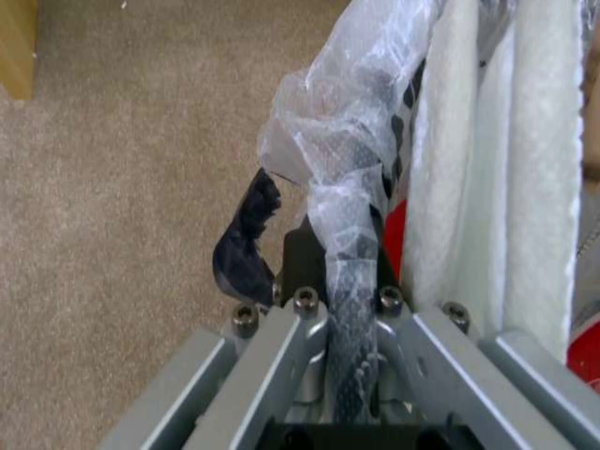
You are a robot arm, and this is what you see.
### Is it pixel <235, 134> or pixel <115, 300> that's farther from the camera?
Pixel <235, 134>.

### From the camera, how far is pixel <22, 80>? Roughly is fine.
0.45 m.

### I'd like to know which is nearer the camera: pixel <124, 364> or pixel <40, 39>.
Pixel <124, 364>.

